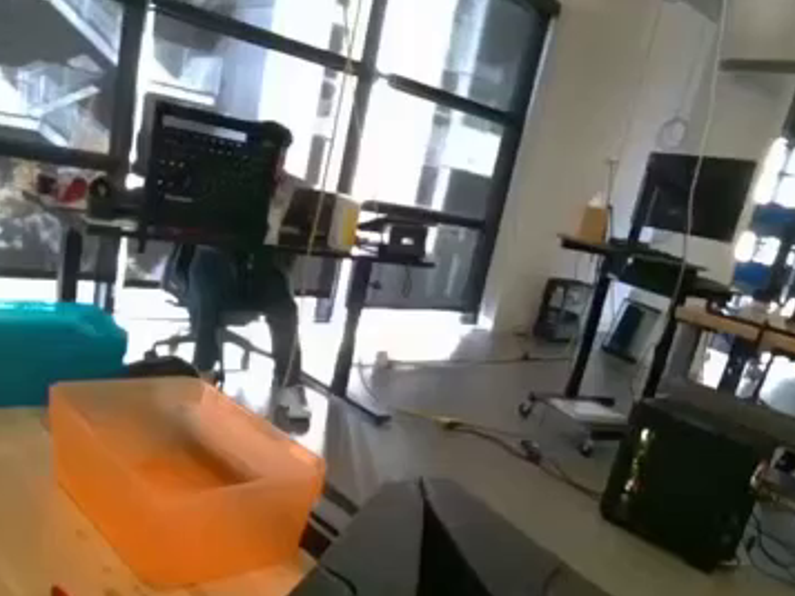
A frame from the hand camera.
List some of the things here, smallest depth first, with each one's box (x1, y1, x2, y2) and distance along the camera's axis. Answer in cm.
1. orange plastic bin: [49, 378, 325, 587]; 55.6 cm
2. black speaker box: [601, 398, 771, 572]; 264.8 cm
3. standing desk: [60, 216, 434, 425]; 313.4 cm
4. black computer monitor: [632, 153, 757, 240]; 325.3 cm
5. standing desk: [519, 234, 733, 434]; 339.9 cm
6. office chair: [149, 245, 263, 371]; 351.7 cm

